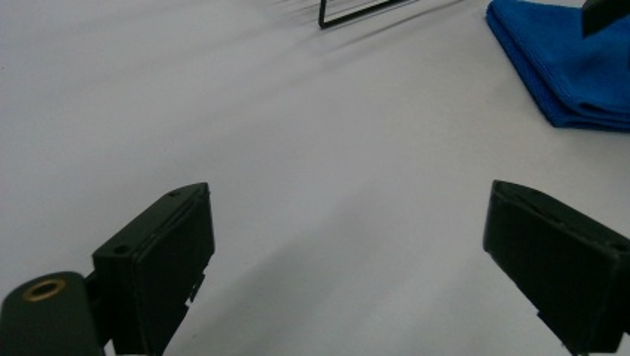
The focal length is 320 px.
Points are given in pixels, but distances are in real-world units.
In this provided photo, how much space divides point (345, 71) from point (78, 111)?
16.7cm

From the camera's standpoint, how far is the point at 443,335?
0.133 m

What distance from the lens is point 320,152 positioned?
0.601ft

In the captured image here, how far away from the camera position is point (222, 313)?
0.420ft

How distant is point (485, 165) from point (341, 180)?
0.091 metres

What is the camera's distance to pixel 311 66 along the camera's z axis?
22.8 centimetres

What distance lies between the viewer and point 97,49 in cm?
21.2

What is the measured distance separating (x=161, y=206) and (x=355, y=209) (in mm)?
105

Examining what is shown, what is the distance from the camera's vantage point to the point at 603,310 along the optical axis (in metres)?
0.061

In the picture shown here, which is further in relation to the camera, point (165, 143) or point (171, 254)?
point (165, 143)

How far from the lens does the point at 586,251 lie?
0.207 feet

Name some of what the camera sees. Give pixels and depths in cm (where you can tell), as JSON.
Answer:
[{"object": "blue cloth", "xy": [565, 67], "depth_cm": 24.1}, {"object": "rack", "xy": [364, 11]}]

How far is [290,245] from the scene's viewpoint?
0.148 metres

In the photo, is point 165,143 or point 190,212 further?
point 165,143

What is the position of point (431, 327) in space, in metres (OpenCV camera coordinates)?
(0.049, 0.063, 0.135)

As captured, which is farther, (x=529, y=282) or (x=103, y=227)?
(x=103, y=227)

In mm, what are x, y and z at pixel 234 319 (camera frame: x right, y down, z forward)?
(-32, 56, 127)
